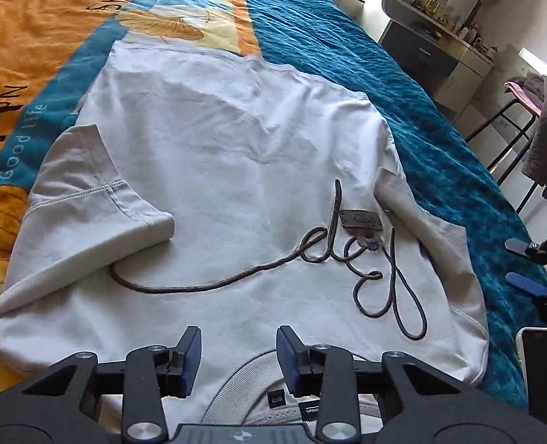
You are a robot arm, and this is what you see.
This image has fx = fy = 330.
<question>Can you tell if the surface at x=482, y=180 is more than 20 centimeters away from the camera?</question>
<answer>yes</answer>
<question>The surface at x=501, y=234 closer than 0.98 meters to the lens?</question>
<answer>yes</answer>
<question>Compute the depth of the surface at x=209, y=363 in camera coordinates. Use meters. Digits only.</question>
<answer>0.179</answer>
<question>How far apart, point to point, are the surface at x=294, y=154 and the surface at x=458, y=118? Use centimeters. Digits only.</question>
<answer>236.2</answer>
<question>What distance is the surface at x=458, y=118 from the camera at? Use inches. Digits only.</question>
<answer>84.5</answer>
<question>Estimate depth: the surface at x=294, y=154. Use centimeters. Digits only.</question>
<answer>36.7</answer>
